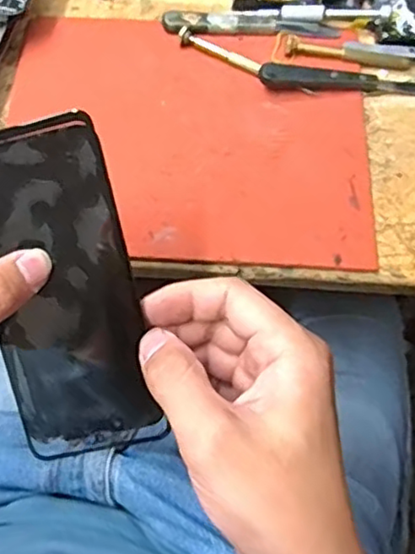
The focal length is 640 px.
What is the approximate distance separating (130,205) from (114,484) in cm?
20.0

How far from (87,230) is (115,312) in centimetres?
4.3

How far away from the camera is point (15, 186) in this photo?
287 millimetres

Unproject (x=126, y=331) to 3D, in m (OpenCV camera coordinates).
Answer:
(-0.038, 0.026, 0.306)

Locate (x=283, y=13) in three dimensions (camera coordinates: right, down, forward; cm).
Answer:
(5.8, -20.0, 48.4)

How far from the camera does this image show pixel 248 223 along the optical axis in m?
0.42

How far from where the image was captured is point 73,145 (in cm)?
28.2

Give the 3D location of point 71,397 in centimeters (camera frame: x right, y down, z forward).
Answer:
(-6.6, 5.8, 31.1)

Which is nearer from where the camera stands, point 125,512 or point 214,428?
point 214,428

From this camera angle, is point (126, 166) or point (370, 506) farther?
point (370, 506)

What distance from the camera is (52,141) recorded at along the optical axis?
283mm

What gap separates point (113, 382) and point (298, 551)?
0.11 metres

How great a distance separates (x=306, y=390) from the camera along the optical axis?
0.868 feet

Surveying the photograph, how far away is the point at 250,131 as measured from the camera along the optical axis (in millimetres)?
452

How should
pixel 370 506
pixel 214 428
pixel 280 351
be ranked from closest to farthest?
pixel 214 428
pixel 280 351
pixel 370 506

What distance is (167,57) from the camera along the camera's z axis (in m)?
0.47

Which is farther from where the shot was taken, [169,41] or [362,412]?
[362,412]

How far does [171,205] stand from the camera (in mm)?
429

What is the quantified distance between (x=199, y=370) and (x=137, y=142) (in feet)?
0.73

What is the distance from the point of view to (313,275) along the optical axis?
41.7cm

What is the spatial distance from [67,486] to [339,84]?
1.142 ft

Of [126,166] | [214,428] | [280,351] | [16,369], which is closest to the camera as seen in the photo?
[214,428]

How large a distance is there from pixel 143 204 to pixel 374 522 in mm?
303
